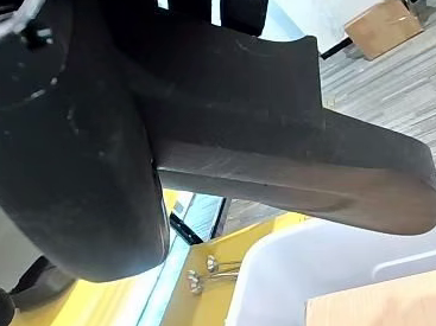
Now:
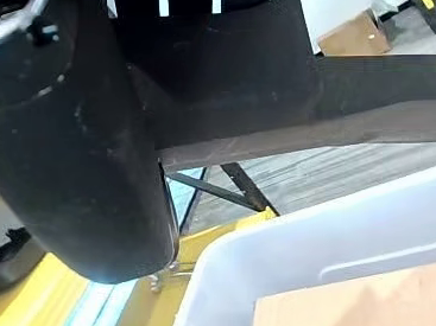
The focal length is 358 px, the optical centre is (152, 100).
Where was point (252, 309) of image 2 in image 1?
[303, 311]
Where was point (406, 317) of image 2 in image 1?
out of view
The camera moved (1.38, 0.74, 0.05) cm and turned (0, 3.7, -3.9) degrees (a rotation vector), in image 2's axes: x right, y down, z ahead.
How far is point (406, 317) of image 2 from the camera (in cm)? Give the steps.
Same point in image 1: out of view, so can't triangulate
Estimated depth ≈ 37.3 cm
